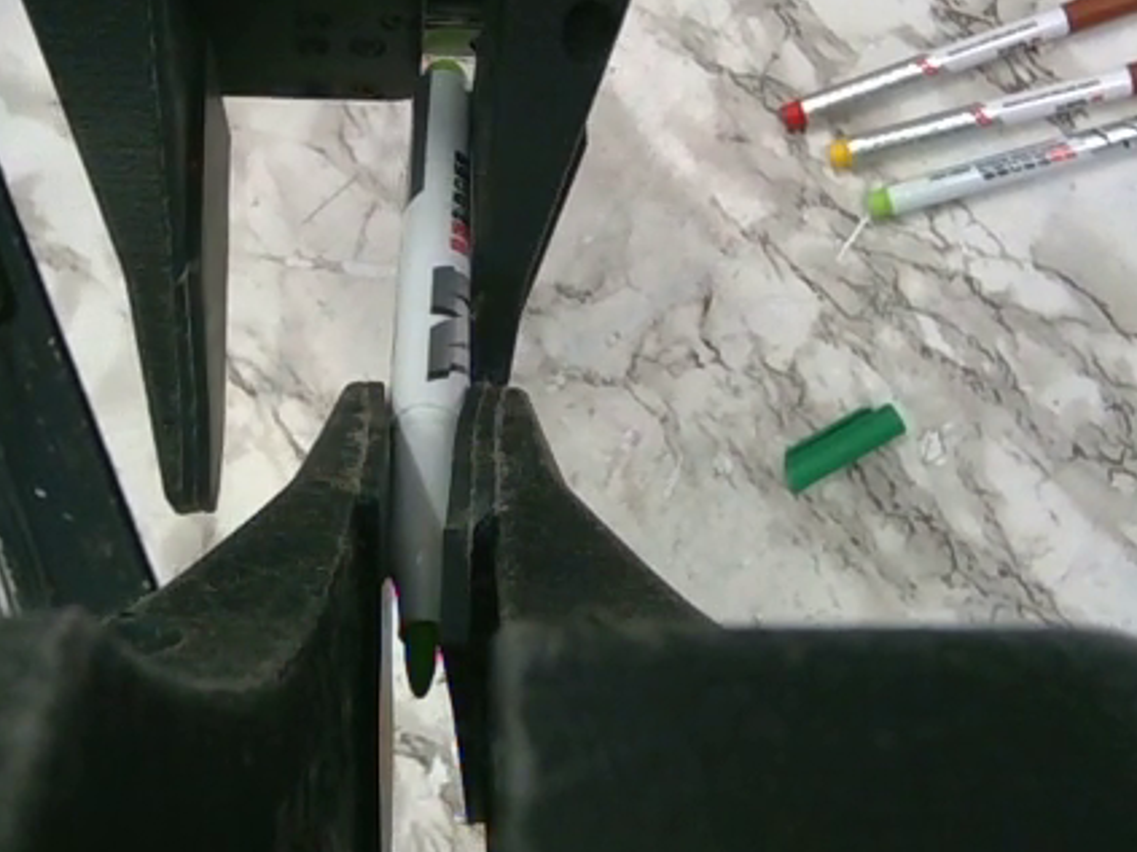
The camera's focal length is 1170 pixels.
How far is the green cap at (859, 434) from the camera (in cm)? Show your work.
Actual size ≈ 4.1 cm
Endpoints: (785, 474), (899, 413)
Size in pixels = √((899 − 785)² + (474 − 413)²) = 129 px
Distance from the camera = focal length × actual size / size in pixels = 1170 × 4.1 / 129 = 37.2 cm
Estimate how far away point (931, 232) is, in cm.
39.9
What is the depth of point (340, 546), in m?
0.09
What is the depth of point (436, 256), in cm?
15.8
